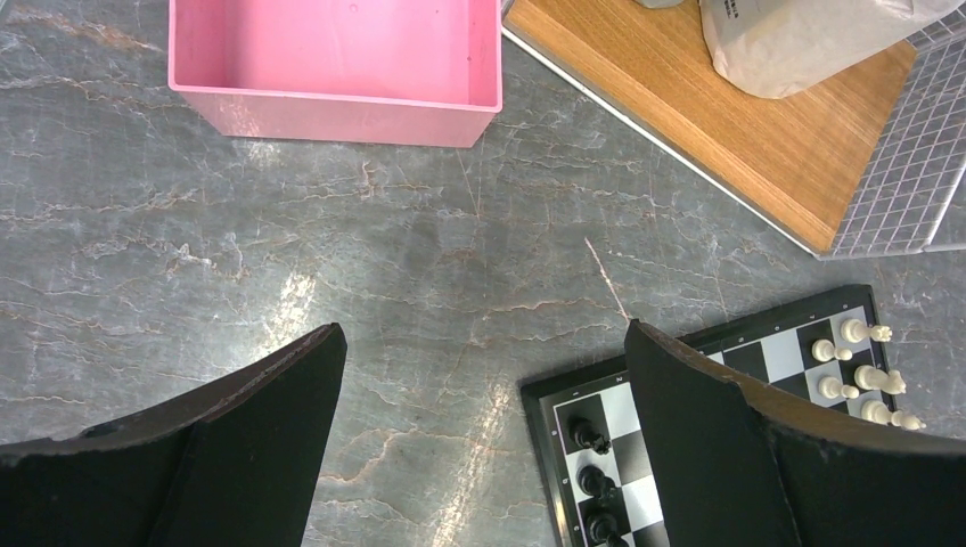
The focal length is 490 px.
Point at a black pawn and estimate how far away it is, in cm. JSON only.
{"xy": [588, 438], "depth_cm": 30.8}
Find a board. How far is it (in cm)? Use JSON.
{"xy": [759, 344], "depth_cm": 34.6}
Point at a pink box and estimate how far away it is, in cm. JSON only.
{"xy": [360, 71], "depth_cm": 30.0}
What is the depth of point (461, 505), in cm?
31.0
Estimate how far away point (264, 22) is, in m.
0.288
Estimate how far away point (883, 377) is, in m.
0.350
